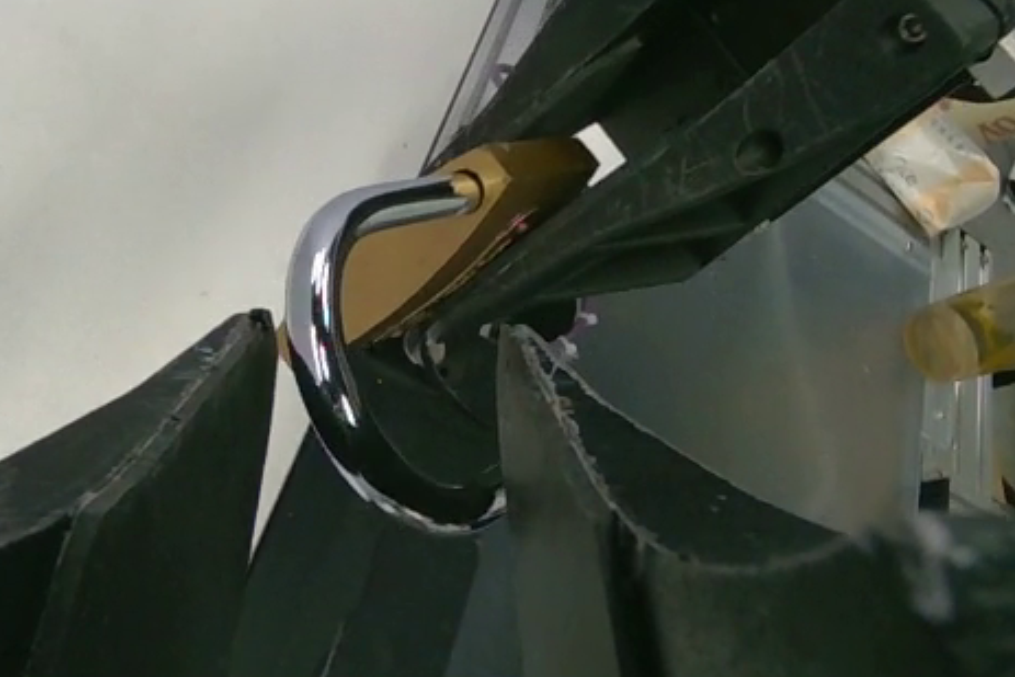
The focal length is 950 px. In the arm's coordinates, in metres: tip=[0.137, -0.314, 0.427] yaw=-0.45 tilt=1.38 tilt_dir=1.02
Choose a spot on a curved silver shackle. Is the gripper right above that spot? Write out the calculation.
Curved silver shackle: pixel (402, 207)
Going straight down, the gripper lands at: (39, 594)
Error right in the picture ≈ 0.006 m
Error up in the picture ≈ 0.029 m
Picture right, in the arm's axes = (cos(yaw), sin(yaw)) = (cos(-0.45), sin(-0.45)) = (0.900, -0.435)
Picture up, in the arm's axes = (-sin(yaw), cos(yaw)) = (0.435, 0.900)
Move = error right × picture right + error up × picture up = 0.006 × (0.900, -0.435) + 0.029 × (0.435, 0.900) = (0.018, 0.023) m
Target = tip + move = (0.137, -0.314) + (0.018, 0.023) = (0.155, -0.291) m
Distance to move = √(0.018² + 0.023²) = 0.029 m
Lined up (within 0.02 m)? 0.029 ≥ 0.02, so no
